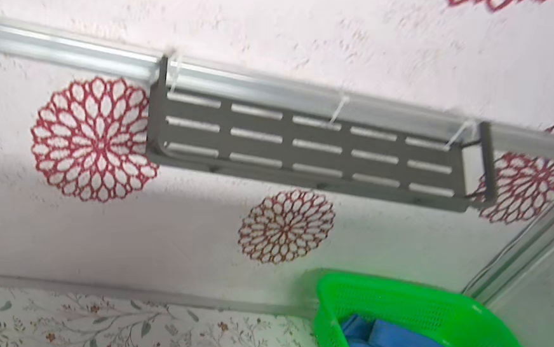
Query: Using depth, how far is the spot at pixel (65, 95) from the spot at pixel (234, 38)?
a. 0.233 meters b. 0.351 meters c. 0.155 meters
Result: a
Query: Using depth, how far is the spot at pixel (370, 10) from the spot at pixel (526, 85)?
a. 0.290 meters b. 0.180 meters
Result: a
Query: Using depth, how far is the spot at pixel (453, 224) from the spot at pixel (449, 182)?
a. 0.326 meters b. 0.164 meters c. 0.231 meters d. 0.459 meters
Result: c
